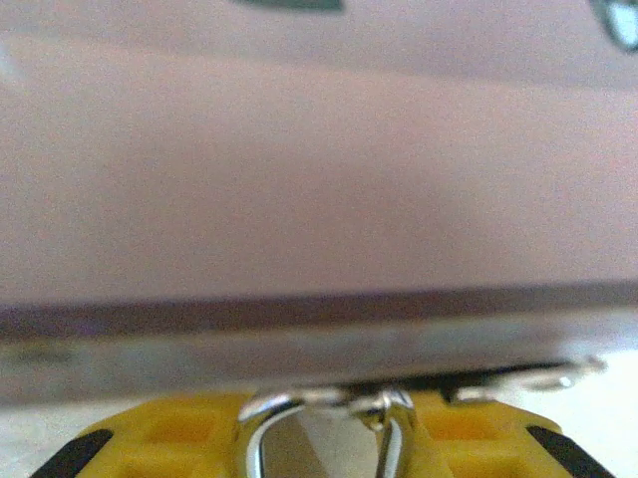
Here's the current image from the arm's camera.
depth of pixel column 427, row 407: 71 millimeters.
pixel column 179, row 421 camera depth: 71 millimeters.
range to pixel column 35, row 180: 94 millimeters.
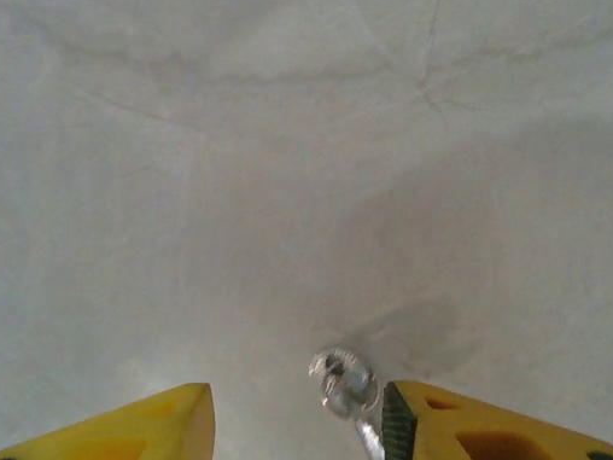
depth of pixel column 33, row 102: 146 millimeters.
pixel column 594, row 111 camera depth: 109 millimeters.
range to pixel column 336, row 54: 123 millimeters.
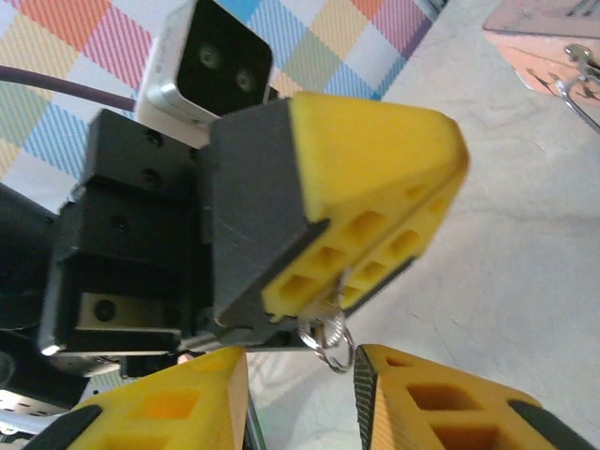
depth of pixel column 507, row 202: 332 millimeters.
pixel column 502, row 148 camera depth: 369 millimeters.
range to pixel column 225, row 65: 145 millimeters.
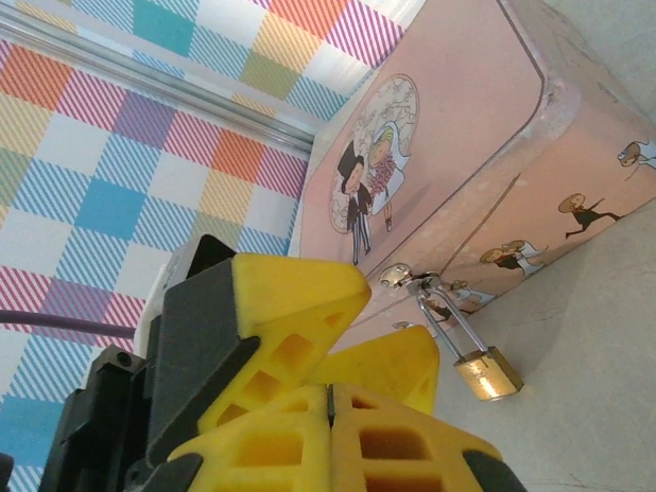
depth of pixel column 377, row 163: 282 millimeters.
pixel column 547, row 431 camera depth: 207 millimeters.
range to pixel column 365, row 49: 595 millimeters.
